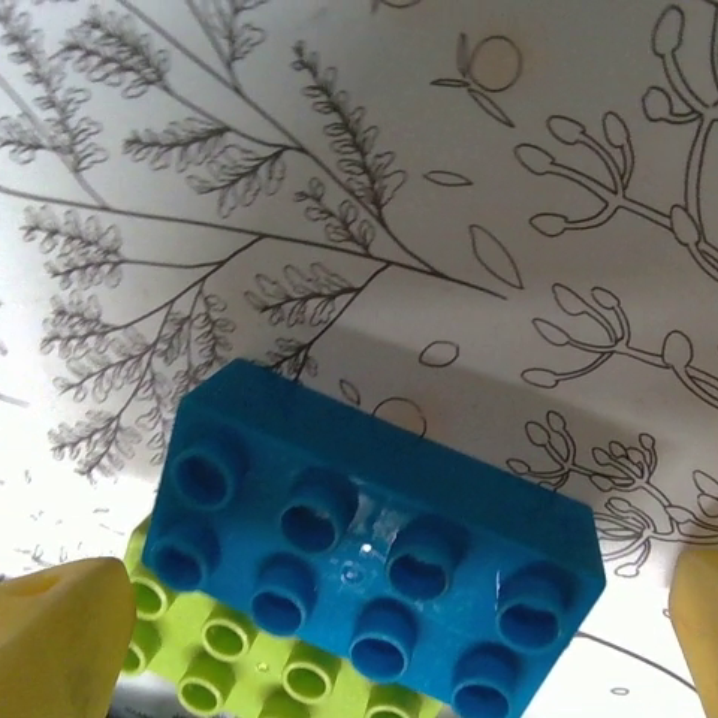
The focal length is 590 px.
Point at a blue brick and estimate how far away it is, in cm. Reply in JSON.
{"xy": [368, 542], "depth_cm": 8.3}
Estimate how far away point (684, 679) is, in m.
0.102
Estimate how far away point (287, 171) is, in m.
0.087
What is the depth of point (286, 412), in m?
0.088
